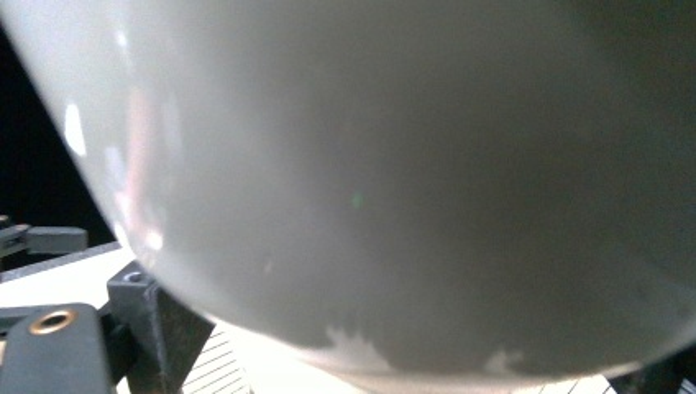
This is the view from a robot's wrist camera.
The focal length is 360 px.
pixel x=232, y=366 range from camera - 0.336 meters
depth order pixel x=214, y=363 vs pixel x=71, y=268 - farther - Pixel x=71, y=268
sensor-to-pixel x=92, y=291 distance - 0.391 meters
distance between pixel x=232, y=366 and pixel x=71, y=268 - 0.240 meters
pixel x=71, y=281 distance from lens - 0.399 meters
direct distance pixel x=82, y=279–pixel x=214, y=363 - 0.196 meters
